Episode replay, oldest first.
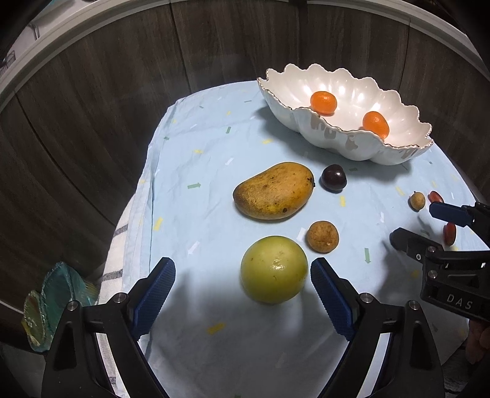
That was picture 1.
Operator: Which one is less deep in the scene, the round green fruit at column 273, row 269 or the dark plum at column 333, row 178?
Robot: round green fruit
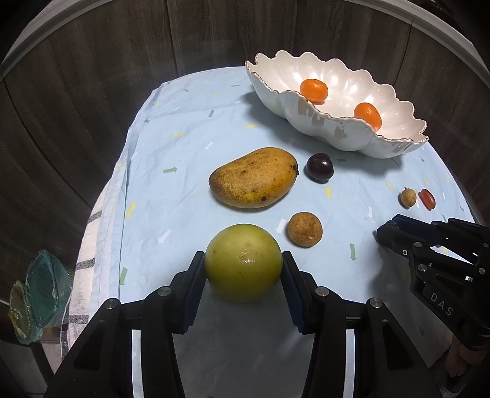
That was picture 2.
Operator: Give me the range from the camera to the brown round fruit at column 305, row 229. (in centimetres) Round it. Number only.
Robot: 13
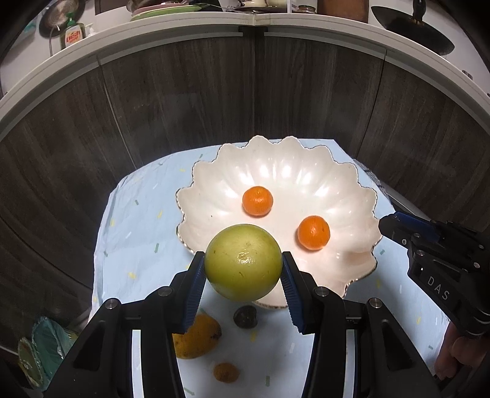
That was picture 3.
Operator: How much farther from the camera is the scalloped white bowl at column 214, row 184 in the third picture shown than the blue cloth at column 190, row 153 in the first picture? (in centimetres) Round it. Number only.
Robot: 6
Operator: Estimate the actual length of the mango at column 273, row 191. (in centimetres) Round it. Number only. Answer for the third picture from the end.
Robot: 7
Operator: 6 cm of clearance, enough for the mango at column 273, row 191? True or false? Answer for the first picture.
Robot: true
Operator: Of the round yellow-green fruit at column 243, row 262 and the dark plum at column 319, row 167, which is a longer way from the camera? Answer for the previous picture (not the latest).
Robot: dark plum
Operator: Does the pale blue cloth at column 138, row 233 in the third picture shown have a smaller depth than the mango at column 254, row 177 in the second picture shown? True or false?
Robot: false
